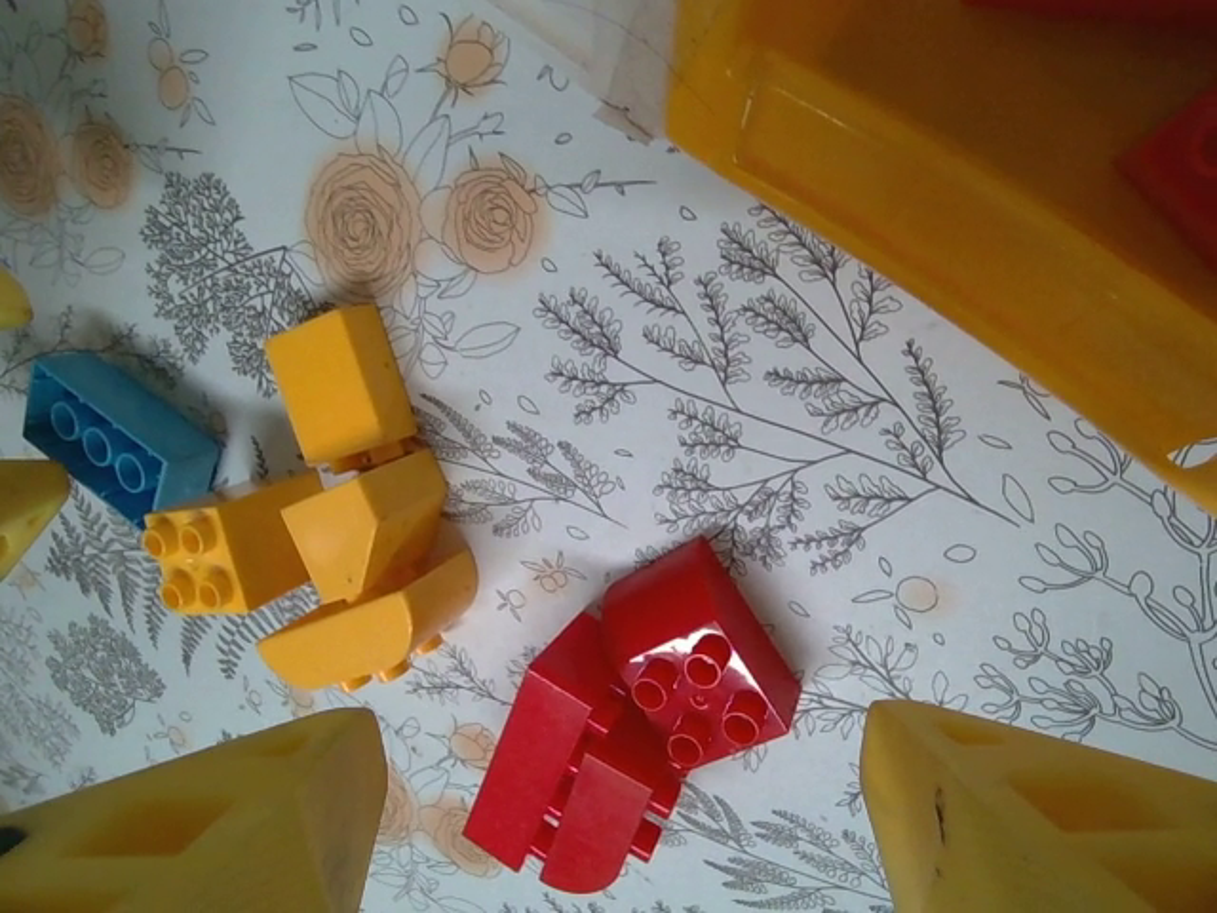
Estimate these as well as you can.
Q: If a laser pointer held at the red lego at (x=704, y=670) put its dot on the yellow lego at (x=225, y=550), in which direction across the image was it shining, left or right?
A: left
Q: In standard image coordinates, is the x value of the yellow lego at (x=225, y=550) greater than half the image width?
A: no
